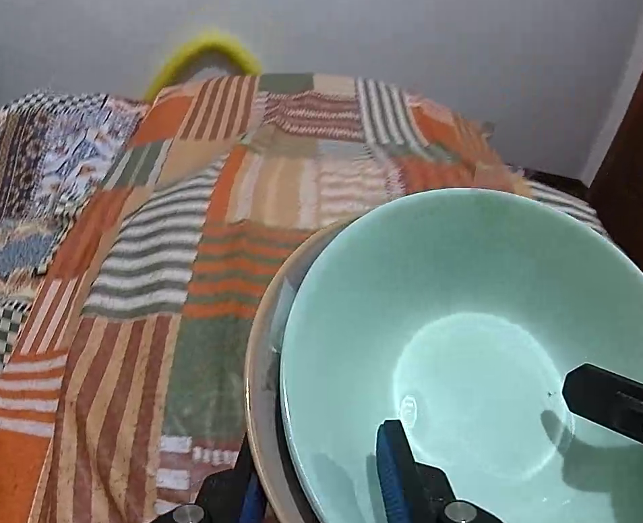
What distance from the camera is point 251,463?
9.0 cm

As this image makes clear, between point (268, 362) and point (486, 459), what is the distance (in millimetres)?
88

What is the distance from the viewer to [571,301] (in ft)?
0.48

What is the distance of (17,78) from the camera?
3.798ft

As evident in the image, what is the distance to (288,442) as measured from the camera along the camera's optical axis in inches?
3.43

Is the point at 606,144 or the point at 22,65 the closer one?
the point at 22,65

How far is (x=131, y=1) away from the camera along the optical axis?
1.15 metres

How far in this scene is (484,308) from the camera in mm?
159

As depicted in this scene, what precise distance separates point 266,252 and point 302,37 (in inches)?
53.01

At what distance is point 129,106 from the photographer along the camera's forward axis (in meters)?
0.83

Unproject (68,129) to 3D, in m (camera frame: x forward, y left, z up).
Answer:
(0.723, 0.523, 0.296)

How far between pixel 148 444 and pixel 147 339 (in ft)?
0.29

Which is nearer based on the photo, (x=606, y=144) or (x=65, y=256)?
(x=65, y=256)

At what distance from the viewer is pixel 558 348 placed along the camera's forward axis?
15.0 cm

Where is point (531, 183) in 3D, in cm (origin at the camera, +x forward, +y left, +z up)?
(55.1, -30.6, 12.5)

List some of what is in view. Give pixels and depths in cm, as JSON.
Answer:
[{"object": "beige bottom plate", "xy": [263, 432], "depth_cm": 9.2}, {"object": "mint green bowl", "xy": [481, 356], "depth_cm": 15.0}]

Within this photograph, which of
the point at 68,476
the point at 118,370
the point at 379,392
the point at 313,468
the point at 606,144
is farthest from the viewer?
the point at 606,144

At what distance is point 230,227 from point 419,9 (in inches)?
59.01
